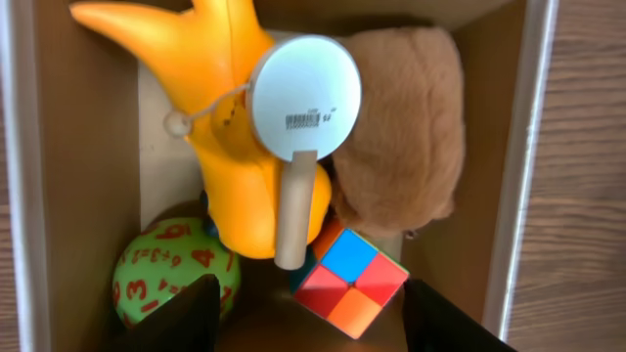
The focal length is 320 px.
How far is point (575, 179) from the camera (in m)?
0.251
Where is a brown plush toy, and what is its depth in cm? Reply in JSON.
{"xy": [401, 153], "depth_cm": 13.2}
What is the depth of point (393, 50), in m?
0.139
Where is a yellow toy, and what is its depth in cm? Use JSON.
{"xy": [201, 47], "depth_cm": 12.8}
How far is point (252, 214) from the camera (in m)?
0.140
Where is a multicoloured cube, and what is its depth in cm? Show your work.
Pixel: (348, 279)
Opposite edges: (319, 315), (371, 244)
Size in pixels = √((371 - 319)² + (315 - 244)²) = 88 px
Real size ≈ 5.0 cm
Distance = focal length × real size / size in pixels = 320 × 5.0 / 88 = 18.2 cm
